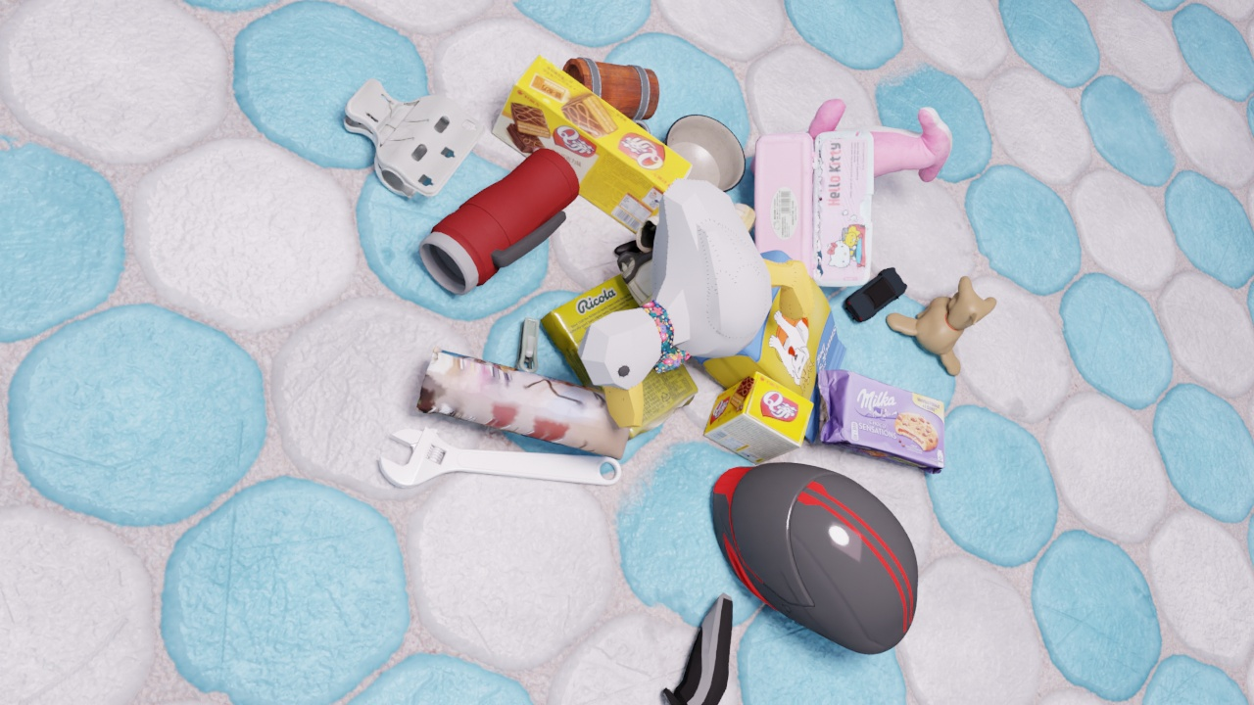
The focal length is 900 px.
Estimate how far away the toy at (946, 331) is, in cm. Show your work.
Edges: (886, 315), (960, 373)
Real size across the view ~ 12.9 cm
Size in the image = sqrt((960 - 886)**2 + (373 - 315)**2) = 94 px
Distance from the camera = focal length * real size / size in the image = 900 * 12.9 / 94 = 123.5 cm
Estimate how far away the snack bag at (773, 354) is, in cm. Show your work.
Edges: (795, 260), (726, 388)
Real size across the view ~ 18.4 cm
Size in the image = sqrt((795 - 726)**2 + (388 - 260)**2) = 145 px
Distance from the camera = focal length * real size / size in the image = 900 * 18.4 / 145 = 114.2 cm
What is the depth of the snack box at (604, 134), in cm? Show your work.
Edges: (512, 87), (662, 194)
Real size across the view ~ 22.7 cm
Size in the image = sqrt((662 - 512)**2 + (194 - 87)**2) = 184 px
Distance from the camera = focal length * real size / size in the image = 900 * 22.7 / 184 = 111.0 cm
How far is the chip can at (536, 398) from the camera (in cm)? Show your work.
Edges: (423, 380), (629, 430)
Real size across the view ~ 23.0 cm
Size in the image = sqrt((629 - 423)**2 + (430 - 380)**2) = 212 px
Distance from the camera = focal length * real size / size in the image = 900 * 23.0 / 212 = 97.6 cm
